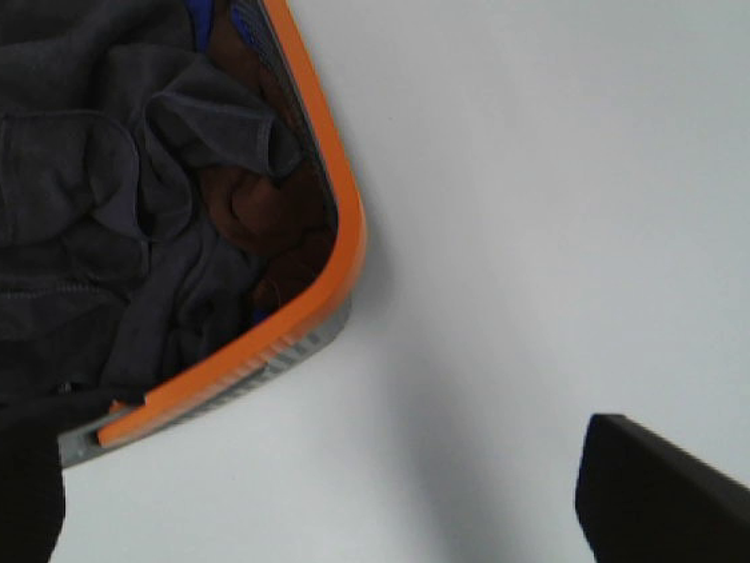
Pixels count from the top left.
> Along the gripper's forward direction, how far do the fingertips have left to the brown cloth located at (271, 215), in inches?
10.3 inches
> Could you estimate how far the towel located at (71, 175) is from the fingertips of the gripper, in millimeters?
322 millimeters
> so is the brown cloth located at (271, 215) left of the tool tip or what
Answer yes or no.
Yes
